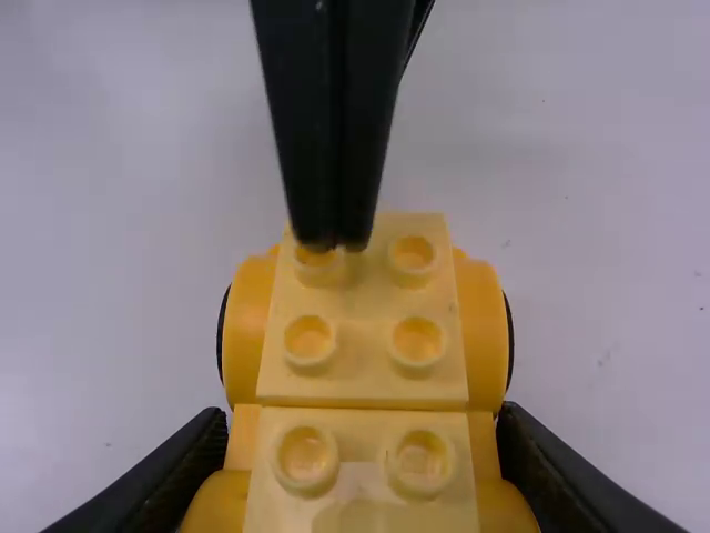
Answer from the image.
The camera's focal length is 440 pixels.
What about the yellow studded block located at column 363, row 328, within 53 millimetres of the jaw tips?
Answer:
yep
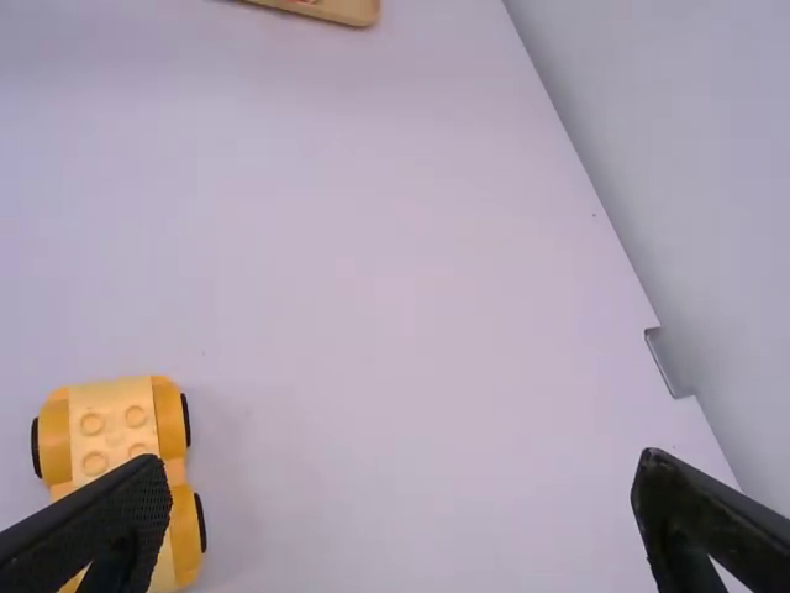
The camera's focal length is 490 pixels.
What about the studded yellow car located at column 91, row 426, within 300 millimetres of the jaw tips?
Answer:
yep
